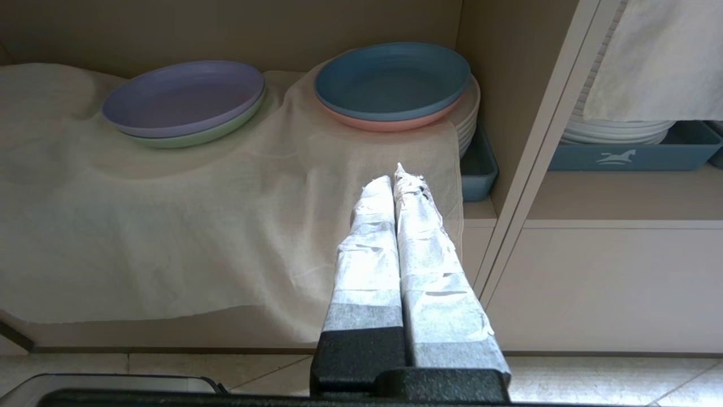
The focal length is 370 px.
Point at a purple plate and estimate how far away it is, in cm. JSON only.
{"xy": [183, 95], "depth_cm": 49.9}
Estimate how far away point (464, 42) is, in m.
0.56
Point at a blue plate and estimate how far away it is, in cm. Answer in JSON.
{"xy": [393, 79], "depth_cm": 50.6}
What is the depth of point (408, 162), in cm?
40.3
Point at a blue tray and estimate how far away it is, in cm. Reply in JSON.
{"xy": [632, 157], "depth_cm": 48.4}
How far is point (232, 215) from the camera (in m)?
0.40
